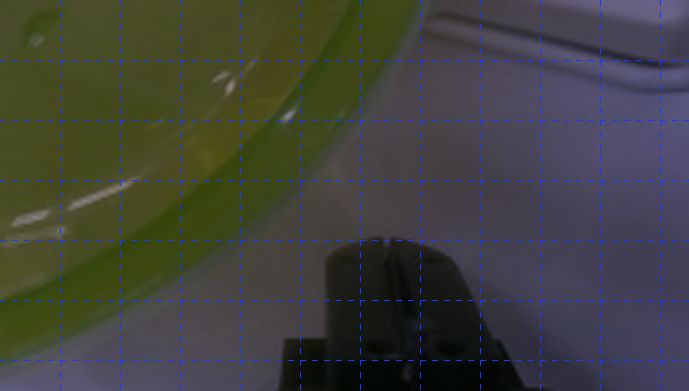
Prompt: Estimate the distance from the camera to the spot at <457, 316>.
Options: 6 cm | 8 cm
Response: 8 cm

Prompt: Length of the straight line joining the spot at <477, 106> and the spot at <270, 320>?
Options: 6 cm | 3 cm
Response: 6 cm

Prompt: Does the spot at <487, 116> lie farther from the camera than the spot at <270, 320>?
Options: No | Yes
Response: Yes

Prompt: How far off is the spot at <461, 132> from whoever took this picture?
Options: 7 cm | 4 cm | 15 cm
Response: 15 cm

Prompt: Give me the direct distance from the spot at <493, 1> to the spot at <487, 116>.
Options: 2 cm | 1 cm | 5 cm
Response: 2 cm

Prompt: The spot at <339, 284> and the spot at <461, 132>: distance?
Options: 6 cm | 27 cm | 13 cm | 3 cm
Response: 6 cm

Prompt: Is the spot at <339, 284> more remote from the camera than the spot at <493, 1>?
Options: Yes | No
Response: No

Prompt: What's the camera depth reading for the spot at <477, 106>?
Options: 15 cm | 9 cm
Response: 15 cm

